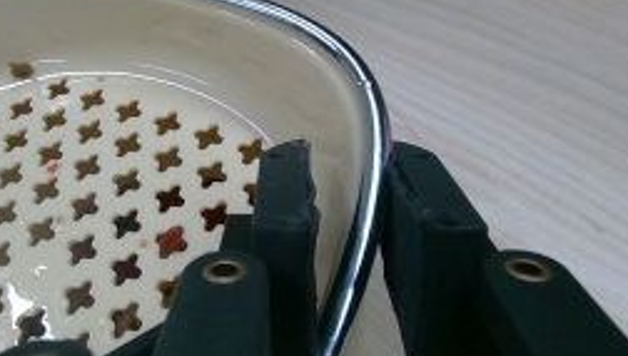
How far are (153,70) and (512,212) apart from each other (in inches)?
6.22

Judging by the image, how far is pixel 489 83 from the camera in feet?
0.871

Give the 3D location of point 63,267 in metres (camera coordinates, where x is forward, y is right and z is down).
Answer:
(0.114, -0.053, 0.019)

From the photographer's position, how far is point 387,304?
8.53 inches

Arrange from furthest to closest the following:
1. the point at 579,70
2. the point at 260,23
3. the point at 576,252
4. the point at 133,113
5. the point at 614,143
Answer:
the point at 579,70 → the point at 614,143 → the point at 576,252 → the point at 133,113 → the point at 260,23

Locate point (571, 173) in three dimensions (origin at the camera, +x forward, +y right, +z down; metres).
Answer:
(0.237, 0.111, -0.002)

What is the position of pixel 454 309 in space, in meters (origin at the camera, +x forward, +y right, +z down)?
(0.078, 0.020, 0.019)

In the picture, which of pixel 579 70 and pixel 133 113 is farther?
pixel 579 70

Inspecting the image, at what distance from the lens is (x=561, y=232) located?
0.224 metres

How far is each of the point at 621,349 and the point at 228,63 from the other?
10.9 centimetres

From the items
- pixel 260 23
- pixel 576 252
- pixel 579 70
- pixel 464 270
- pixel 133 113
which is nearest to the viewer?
pixel 464 270

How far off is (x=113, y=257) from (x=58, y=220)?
0.019 m

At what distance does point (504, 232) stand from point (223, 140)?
0.454 feet

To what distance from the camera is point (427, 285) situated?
77 millimetres

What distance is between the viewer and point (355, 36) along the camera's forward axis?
0.291 metres

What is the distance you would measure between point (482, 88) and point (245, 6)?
0.170 meters

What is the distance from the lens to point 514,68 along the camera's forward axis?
26.8 cm

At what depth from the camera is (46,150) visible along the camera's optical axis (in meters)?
0.138

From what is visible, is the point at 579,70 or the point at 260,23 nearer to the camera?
the point at 260,23

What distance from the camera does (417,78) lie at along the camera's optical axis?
27.1 cm

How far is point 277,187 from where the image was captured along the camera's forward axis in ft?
0.280

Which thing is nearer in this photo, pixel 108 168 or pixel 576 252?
pixel 108 168

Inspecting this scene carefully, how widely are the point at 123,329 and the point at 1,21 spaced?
9.8 cm
